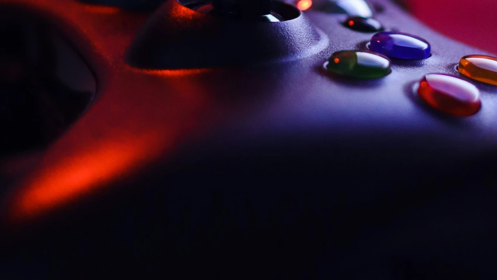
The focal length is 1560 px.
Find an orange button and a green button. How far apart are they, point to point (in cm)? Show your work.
Orange button: at (450, 94), depth ≈ 25.3 cm
Green button: at (358, 65), depth ≈ 26.0 cm
Difference across the image ≈ 1.5 cm
Depth difference = 26.0 − 25.3 = 0.7 cm
Distance = √(difference across the image² + depth difference²) = √(1.5² + 0.7²) = 1.7 cm
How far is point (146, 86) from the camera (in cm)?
25.2
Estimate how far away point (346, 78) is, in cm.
25.8
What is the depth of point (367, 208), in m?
0.24
